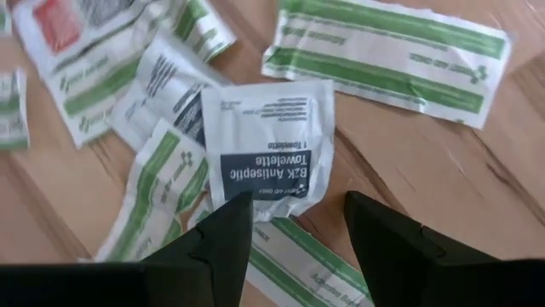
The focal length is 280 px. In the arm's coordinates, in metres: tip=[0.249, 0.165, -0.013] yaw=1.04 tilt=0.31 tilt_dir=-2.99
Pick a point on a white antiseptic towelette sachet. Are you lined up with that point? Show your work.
White antiseptic towelette sachet: pixel (268, 146)
Where the gripper would land: (304, 199)
Error right in the image ≈ -0.014 m
Error up in the image ≈ 0.021 m
Image right, in the arm's axes = (cos(yaw), sin(yaw)) = (cos(1.04), sin(1.04)) = (0.506, 0.862)
Image up, in the arm's axes = (-sin(yaw), cos(yaw)) = (-0.862, 0.506)
Move = error right * image right + error up * image up = -0.014 * (0.506, 0.862) + 0.021 * (-0.862, 0.506) = (-0.025, -0.001) m
Goal = tip + move = (0.249, 0.165) + (-0.025, -0.001) = (0.224, 0.164) m
Distance to move = sqrt((-0.025)^2 + (-0.001)^2) = 0.025 m
Lined up (within 0.02 m)? 0.025 >= 0.02, so no
